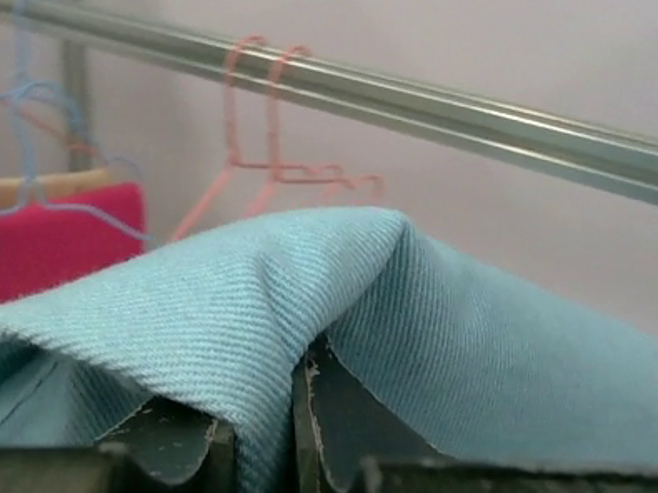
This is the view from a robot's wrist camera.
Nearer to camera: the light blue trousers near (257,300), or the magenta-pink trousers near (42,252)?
light blue trousers

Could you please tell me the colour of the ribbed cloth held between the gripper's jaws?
The cloth is light blue.

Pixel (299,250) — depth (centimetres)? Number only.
11.7

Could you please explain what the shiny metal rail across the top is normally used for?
It is normally used for hanging up clothes.

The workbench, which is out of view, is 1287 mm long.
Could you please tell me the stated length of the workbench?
1287 mm

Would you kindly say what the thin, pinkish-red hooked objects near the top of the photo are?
Clothes hangers

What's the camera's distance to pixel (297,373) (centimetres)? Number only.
10.2

